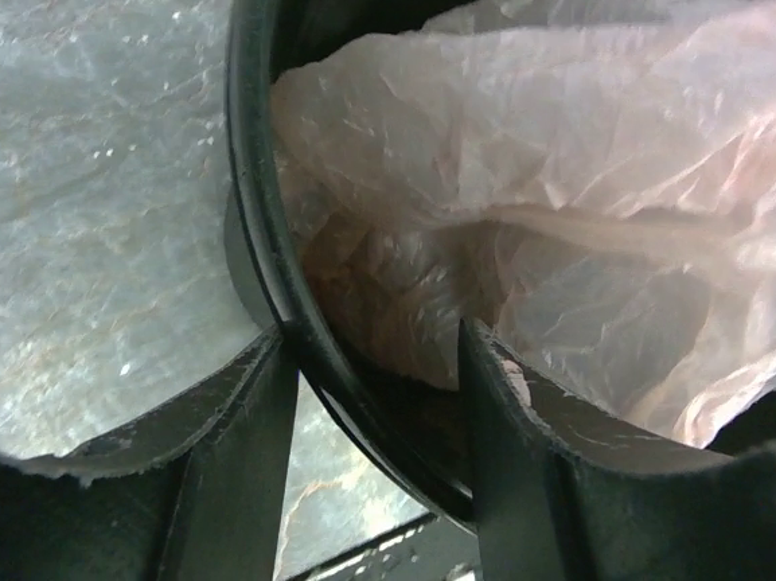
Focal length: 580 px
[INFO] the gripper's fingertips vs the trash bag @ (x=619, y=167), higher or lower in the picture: lower
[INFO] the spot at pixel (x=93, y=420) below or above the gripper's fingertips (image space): below
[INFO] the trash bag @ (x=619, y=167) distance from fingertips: 3 inches
